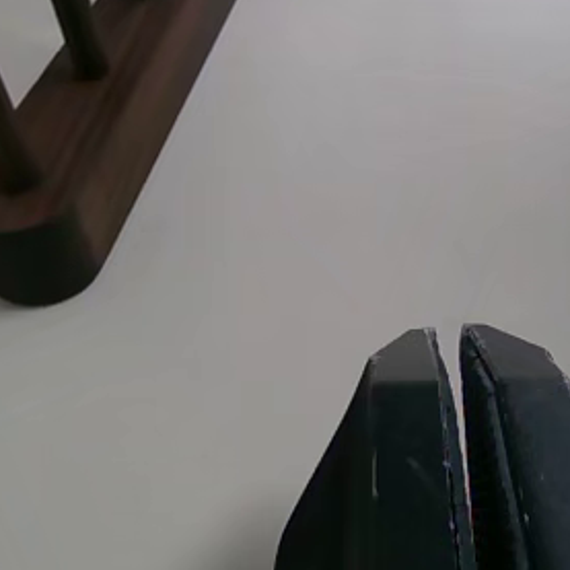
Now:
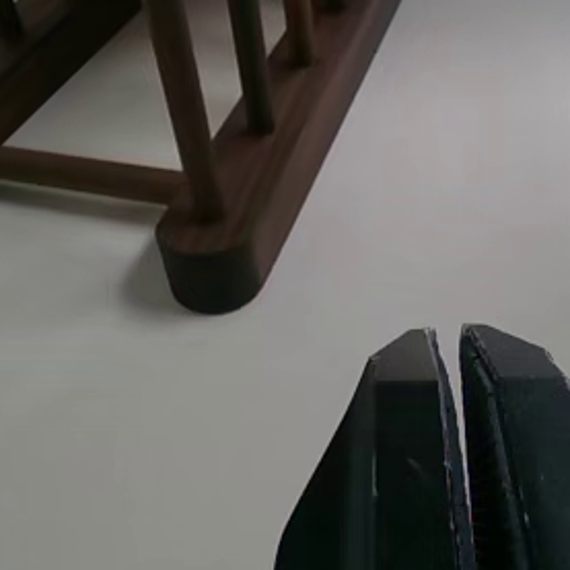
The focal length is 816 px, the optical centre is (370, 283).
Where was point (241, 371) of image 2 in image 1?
[73, 375]
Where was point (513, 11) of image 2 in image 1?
out of view
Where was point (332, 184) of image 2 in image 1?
[190, 134]
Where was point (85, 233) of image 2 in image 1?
out of view
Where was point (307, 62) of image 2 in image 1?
out of view
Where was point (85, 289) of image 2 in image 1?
out of view
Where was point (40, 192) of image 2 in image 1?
out of view
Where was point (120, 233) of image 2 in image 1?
out of view
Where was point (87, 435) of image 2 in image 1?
out of view
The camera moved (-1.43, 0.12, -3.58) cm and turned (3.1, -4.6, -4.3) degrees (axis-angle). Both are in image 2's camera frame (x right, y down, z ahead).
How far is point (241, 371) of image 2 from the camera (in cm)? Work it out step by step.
Same point in image 1: (73, 375)
Lens distortion: small
With the camera's turn undone = (73, 375) rotated by (-3.1, 4.6, 4.3) degrees = (136, 397)
Shift in x = 136 − 241 = -105 px
Pixels from centre = 136 − 370 = -234 px
Depth = (focal length × move right − pixels from centre × move ahead) / shift = (816 × (-1.43) − (-234) × (-3.58)) / (-105) = (-1166.88 − 837.72) / (-105) = -2004.6 / (-105) = 19.1 cm
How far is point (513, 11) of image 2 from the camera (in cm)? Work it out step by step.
Same point in image 1: out of view, so can't triangulate
Depth ≈ 31.1 cm
